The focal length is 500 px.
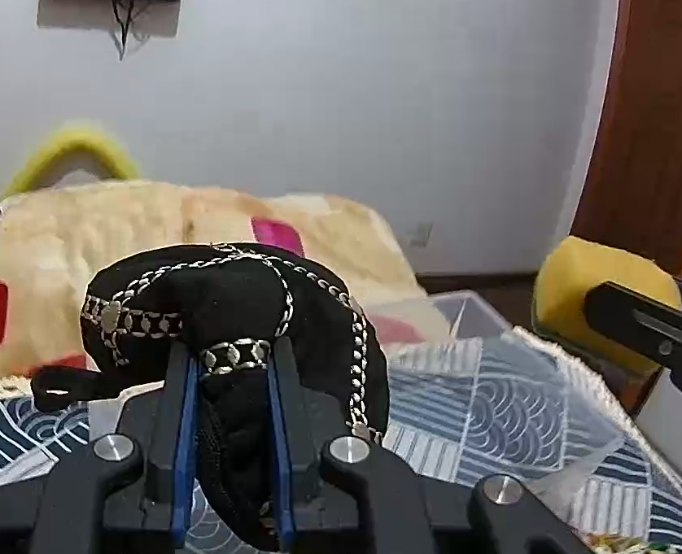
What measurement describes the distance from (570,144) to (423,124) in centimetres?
90.2

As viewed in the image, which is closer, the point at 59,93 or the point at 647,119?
the point at 59,93

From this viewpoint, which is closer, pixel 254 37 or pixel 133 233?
pixel 133 233

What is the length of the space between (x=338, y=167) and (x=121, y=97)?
2.507ft

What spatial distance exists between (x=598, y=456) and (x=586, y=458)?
0.036ft

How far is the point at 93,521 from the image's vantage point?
61 mm

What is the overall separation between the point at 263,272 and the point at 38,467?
0.209 meters

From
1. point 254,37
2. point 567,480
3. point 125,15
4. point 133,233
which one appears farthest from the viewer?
point 254,37

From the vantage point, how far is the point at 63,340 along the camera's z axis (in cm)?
50.6

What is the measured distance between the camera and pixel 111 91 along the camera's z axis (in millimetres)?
1266

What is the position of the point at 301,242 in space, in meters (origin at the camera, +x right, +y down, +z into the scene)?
(-0.064, -0.057, 0.811)

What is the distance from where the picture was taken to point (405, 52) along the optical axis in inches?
63.17

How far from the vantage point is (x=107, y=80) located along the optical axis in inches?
49.06

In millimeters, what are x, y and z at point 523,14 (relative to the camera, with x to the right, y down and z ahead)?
(794, -1017, 1738)

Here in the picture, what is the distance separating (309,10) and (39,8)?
0.822 metres

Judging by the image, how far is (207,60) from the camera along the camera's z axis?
1.346 m

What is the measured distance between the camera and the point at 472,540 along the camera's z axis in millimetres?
73

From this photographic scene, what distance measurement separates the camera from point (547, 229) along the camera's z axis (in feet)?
7.723

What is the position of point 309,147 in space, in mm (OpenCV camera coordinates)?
(-98, -428, 1622)

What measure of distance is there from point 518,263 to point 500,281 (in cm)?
13.3

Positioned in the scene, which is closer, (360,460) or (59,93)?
(360,460)

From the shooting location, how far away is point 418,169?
1851 millimetres

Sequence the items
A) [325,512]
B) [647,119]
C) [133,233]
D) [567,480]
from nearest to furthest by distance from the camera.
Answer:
[325,512]
[567,480]
[133,233]
[647,119]
